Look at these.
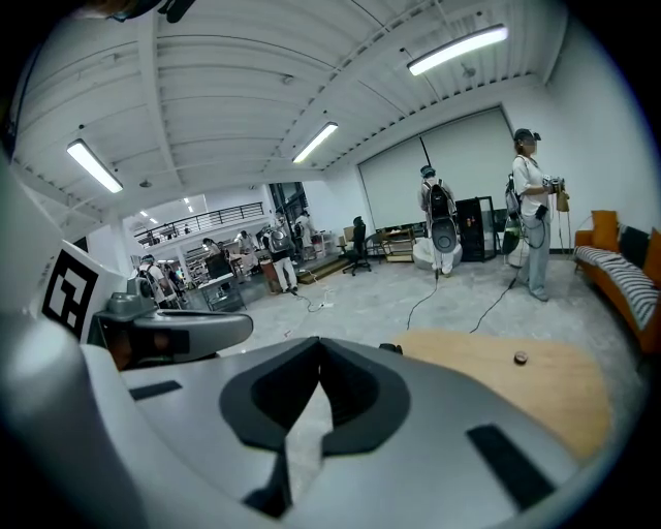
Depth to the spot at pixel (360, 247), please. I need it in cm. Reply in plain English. Seen from the camera, the spot at pixel (360, 247) lies at a depth of 306 cm.
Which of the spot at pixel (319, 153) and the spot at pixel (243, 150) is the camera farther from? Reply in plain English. Between the spot at pixel (243, 150) and the spot at pixel (319, 153), the one that lies farther from the camera is the spot at pixel (319, 153).
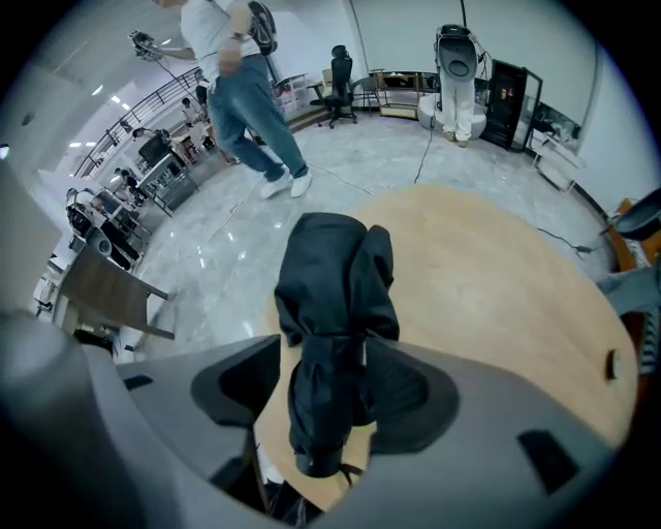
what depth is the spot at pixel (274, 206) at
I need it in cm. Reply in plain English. The estimated depth of the spot at pixel (274, 206) from the camera is 111 cm.
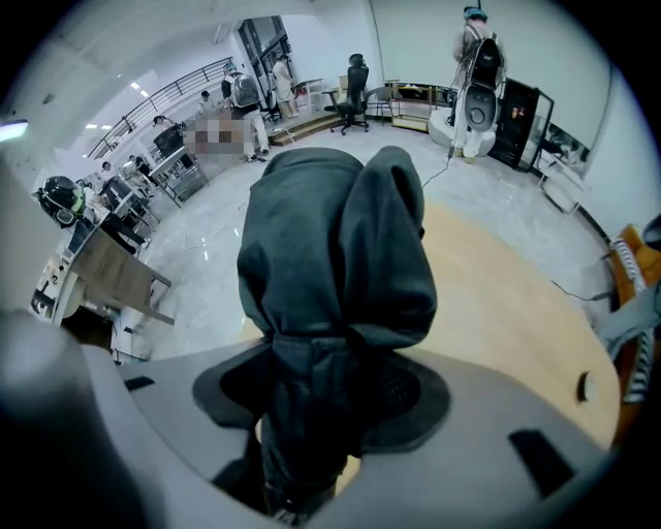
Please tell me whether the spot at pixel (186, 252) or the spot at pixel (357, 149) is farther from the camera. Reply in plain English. From the camera's viewpoint, the farther of the spot at pixel (186, 252) and the spot at pixel (357, 149) is the spot at pixel (357, 149).
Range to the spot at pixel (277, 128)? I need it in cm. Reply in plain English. The spot at pixel (277, 128) is at a depth of 241 cm.
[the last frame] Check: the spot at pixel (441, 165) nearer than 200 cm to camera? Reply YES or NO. YES.
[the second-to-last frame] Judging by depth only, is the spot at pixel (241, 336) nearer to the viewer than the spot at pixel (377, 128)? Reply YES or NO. YES.
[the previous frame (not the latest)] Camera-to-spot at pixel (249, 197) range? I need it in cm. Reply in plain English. In camera coordinates, the spot at pixel (249, 197) has a depth of 130 cm.
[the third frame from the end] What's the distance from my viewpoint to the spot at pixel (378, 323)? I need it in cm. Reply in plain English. As far as I can tell, the spot at pixel (378, 323) is 152 cm from the camera.
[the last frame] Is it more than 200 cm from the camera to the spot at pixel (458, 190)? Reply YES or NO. NO.
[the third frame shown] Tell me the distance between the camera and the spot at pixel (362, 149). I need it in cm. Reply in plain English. The range from the camera to the spot at pixel (362, 149) is 152 cm.
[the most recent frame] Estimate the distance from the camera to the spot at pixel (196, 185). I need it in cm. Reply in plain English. The depth at the spot at pixel (196, 185) is 217 cm.
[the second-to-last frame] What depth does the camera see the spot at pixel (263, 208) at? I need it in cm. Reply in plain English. The spot at pixel (263, 208) has a depth from the camera of 114 cm.
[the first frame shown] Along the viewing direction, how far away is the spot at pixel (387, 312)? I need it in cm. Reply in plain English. The spot at pixel (387, 312) is at a depth of 165 cm.
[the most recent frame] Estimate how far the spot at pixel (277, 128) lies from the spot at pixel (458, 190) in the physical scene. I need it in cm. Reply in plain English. The direct distance between the spot at pixel (458, 190) and the spot at pixel (277, 128) works out to 320 cm.
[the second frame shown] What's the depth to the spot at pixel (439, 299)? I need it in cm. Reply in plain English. The spot at pixel (439, 299) sits 15 cm from the camera.
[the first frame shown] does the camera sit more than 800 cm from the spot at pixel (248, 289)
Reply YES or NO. NO.
